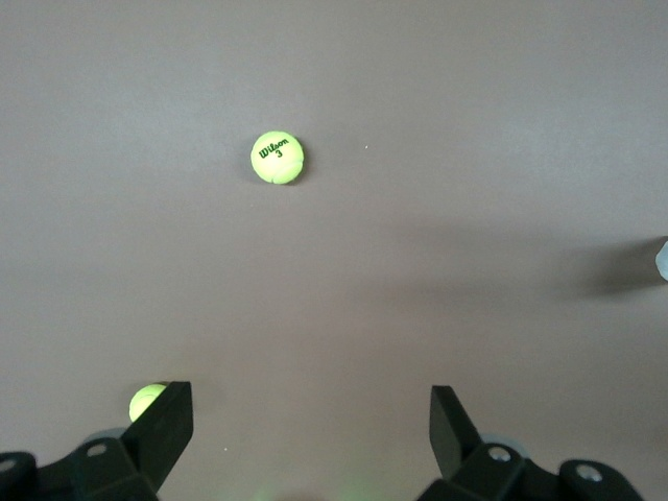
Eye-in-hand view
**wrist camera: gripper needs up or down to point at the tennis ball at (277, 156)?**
I'd say up.

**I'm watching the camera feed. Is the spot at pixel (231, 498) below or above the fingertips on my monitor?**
The spot at pixel (231, 498) appears below the fingertips in the photo.

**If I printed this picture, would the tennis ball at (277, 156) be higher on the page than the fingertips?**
Yes.

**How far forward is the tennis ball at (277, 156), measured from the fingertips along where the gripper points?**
36 centimeters along the approach axis.

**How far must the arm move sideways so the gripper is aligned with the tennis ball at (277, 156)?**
Maybe 7 centimeters left.

